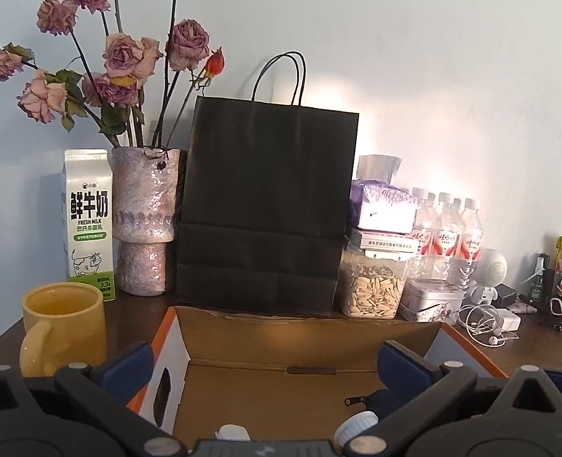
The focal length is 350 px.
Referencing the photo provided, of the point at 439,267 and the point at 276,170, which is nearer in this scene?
the point at 276,170

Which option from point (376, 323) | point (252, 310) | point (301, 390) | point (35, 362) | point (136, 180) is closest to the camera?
point (35, 362)

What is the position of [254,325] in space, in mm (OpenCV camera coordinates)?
(-28, 104, 369)

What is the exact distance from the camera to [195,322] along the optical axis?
361 mm

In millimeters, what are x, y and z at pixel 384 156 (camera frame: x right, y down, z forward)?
(168, -119, 549)

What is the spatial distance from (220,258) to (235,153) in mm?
163

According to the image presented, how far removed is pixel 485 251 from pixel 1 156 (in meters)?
1.06

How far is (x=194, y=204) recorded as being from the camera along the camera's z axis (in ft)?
1.72

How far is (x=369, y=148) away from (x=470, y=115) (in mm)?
251

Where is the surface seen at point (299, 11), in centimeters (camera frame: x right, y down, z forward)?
(3.8, -41.4, 57.7)

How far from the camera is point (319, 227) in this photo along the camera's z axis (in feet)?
1.76

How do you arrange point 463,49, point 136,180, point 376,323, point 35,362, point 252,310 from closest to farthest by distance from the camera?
point 35,362, point 376,323, point 136,180, point 252,310, point 463,49

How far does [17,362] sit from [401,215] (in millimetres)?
563

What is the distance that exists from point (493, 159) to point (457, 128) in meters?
0.12

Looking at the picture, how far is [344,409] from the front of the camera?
322 mm

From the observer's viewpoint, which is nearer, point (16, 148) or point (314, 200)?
point (314, 200)

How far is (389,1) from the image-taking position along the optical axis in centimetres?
58.1

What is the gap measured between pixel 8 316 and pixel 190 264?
54.3cm

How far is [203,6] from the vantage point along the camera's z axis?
561 millimetres

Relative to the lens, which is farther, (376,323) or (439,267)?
(439,267)

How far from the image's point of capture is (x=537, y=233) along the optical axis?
70.0cm

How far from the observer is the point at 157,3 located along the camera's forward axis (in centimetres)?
55.1

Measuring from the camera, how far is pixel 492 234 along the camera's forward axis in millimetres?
688
